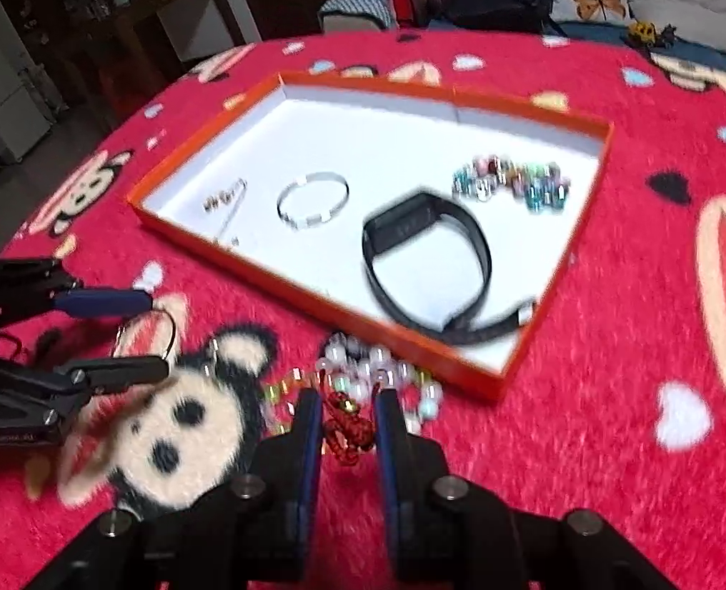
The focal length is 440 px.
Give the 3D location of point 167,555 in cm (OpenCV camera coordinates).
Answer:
(-3.6, 4.8, 6.5)

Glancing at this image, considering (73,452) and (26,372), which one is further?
(73,452)

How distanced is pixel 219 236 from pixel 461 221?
0.161m

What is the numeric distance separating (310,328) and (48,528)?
0.649 feet

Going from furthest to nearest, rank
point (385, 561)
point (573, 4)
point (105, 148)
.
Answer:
1. point (573, 4)
2. point (105, 148)
3. point (385, 561)

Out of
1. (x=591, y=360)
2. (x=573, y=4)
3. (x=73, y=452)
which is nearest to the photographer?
(x=591, y=360)

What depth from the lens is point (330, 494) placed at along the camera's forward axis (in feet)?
0.551

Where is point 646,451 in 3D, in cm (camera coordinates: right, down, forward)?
(11.8, 6.5, 14.6)

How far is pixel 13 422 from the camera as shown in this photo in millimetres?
137

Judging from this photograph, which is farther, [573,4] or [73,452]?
[573,4]

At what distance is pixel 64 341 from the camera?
26.8 centimetres

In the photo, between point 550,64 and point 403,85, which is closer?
point 403,85

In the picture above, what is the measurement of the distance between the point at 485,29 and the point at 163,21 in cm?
239.5

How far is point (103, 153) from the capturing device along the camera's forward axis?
18.65 inches

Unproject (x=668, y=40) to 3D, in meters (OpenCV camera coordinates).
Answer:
(0.970, -0.797, 0.953)

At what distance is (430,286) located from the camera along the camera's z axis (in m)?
0.220

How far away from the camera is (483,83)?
339 mm

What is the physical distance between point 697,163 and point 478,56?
23.7 centimetres

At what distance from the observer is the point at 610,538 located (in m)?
0.062

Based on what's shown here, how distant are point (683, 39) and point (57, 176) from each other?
3.523 meters

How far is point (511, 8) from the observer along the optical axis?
1073 mm

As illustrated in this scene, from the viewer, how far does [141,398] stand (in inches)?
8.66
